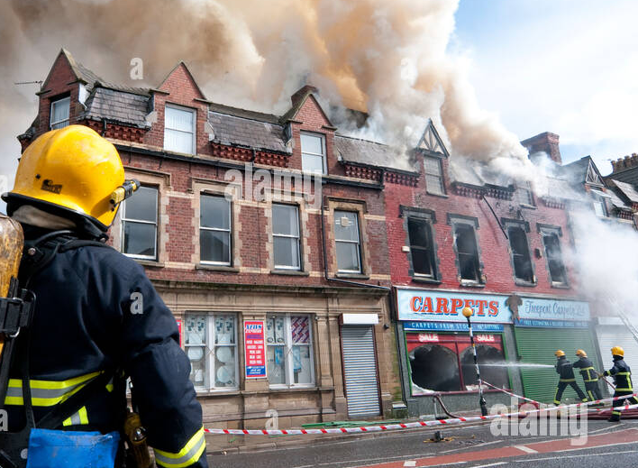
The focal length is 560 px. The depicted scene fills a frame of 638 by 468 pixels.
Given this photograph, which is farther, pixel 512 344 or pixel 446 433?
pixel 512 344

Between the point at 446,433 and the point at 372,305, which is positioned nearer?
the point at 446,433

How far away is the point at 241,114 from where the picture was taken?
691 inches

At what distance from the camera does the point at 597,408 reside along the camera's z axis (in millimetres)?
16339

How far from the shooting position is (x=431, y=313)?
18.2 m

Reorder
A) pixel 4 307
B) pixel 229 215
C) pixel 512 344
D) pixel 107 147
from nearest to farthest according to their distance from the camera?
pixel 4 307, pixel 107 147, pixel 229 215, pixel 512 344

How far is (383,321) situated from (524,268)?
284 inches

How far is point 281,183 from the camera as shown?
16.9 meters

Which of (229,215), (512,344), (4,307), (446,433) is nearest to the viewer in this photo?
(4,307)

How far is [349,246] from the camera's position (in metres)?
17.7

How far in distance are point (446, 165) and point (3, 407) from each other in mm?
19991

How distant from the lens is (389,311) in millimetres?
17499

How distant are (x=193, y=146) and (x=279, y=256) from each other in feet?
13.3

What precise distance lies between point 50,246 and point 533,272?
70.7 ft

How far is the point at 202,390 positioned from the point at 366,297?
574 centimetres

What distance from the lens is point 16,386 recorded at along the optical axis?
1.60 meters

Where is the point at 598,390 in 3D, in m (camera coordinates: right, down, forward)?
(9.82, 5.54, 20.88)

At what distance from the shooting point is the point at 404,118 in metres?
20.2

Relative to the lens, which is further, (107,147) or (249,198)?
(249,198)

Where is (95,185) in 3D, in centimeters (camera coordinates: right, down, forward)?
(-84, -18, 203)

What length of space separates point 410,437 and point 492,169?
42.3ft

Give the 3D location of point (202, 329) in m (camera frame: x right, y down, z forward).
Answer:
(-3.09, 2.50, 14.55)

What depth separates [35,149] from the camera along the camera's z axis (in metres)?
2.11
